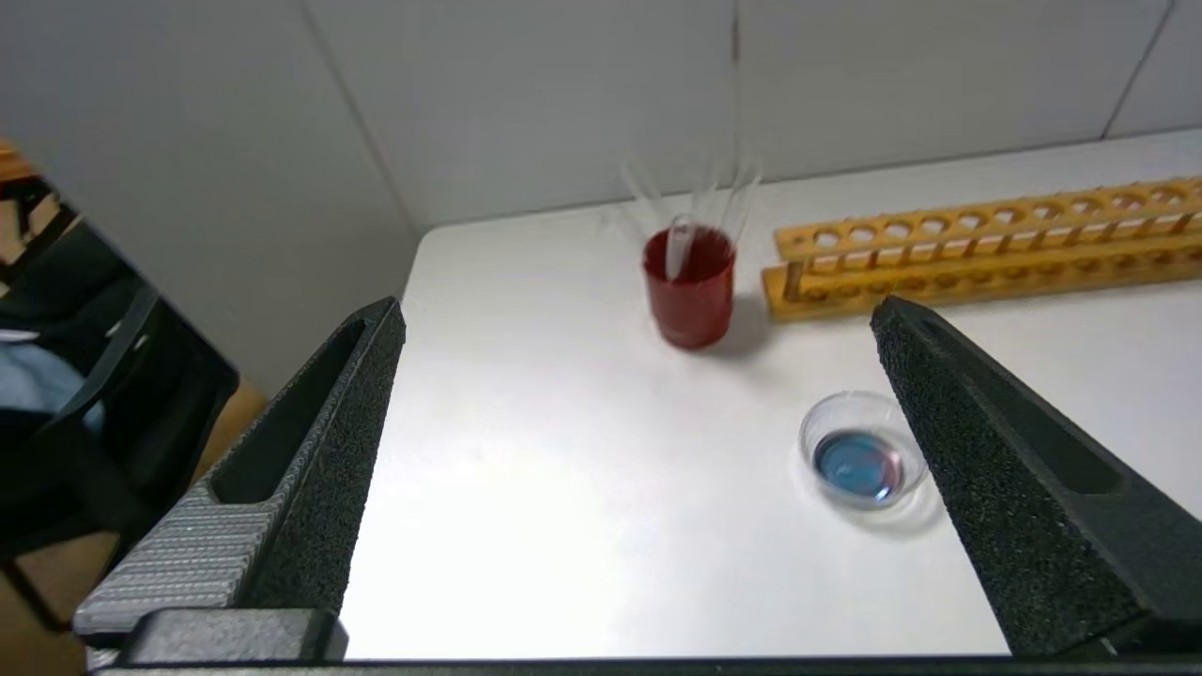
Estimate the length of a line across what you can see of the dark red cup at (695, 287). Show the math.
Physical span ~ 7.1 cm
Opposite edges: (647, 287), (731, 287)
Span in pixels = 731 - 647 = 84 px
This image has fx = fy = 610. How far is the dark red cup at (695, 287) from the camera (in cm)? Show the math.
Distance = focal length * physical span / span in pixels = 610 * 7.1 / 84 = 51.6 cm
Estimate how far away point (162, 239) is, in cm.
81.6
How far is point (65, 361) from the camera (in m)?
0.991
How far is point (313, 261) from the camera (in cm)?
83.7
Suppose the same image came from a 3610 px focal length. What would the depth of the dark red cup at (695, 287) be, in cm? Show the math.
Distance = focal length * physical span / span in pixels = 3610 * 7.1 / 84 = 305.1 cm
